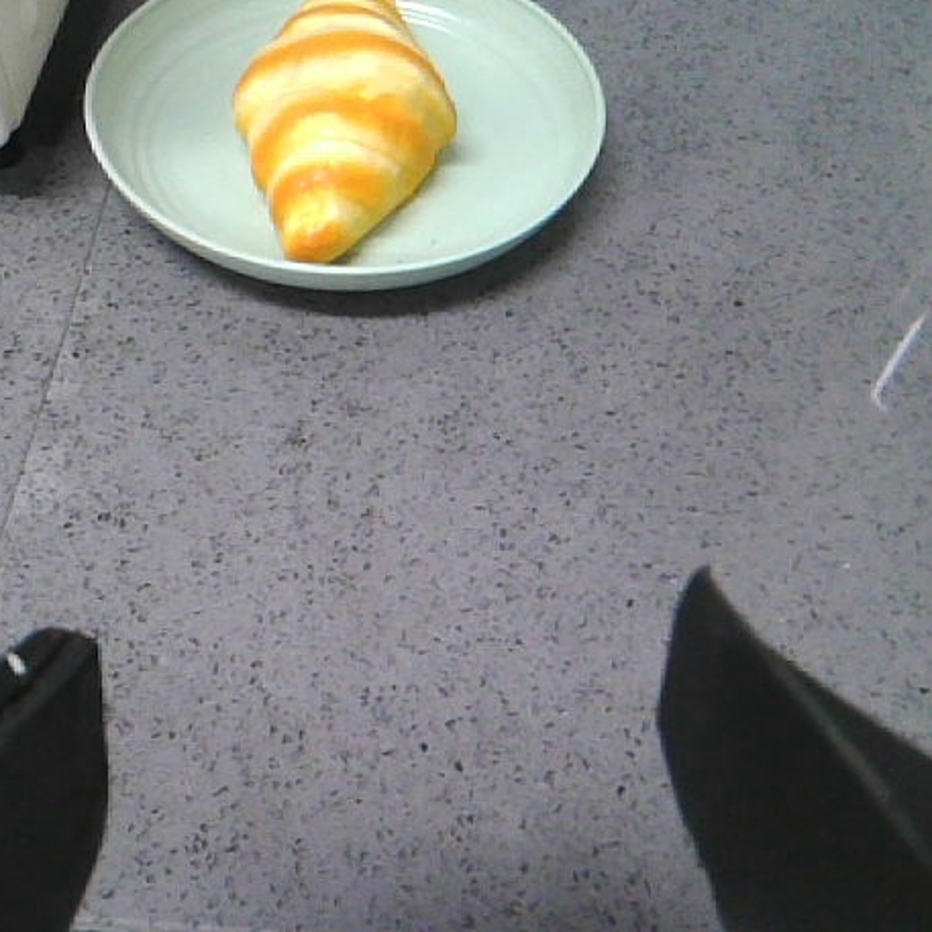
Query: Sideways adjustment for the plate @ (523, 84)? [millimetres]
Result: About 63 mm to the right, I think.
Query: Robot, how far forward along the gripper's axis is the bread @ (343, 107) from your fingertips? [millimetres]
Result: Close to 272 mm.
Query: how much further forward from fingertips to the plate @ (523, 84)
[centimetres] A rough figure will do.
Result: Still 34 cm.
